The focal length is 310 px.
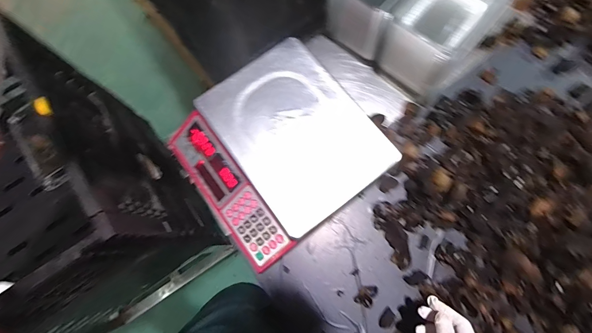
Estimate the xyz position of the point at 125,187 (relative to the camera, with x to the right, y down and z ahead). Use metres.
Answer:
(-0.277, 0.033, 0.509)

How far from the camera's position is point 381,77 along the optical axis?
0.635 meters

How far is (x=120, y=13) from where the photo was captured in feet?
5.183

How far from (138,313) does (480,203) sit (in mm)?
1229

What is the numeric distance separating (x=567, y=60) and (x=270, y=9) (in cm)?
60.1

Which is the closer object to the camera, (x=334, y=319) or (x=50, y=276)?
(x=50, y=276)

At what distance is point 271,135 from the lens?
0.523 meters

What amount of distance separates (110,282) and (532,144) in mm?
762

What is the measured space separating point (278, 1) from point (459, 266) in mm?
561

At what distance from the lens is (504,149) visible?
549mm

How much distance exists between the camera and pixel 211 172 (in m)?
0.563

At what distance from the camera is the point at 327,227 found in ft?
1.908

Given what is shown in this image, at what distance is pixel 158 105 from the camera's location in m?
1.635

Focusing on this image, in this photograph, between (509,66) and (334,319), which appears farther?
(509,66)

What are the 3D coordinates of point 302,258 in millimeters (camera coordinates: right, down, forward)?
(11, 166, 572)

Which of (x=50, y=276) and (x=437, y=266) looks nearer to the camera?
(x=50, y=276)

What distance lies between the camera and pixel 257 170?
0.520 meters

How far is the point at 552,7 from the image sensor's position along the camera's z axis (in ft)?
2.130

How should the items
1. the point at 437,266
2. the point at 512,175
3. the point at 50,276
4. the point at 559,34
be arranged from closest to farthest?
the point at 50,276 < the point at 512,175 < the point at 437,266 < the point at 559,34

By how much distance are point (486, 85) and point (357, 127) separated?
1.087 feet

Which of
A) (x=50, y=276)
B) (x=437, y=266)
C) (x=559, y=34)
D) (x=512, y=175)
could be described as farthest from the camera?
(x=559, y=34)

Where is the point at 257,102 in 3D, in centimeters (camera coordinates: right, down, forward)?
(-6.7, -11.1, 52.9)

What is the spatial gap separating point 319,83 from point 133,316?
1.162 meters
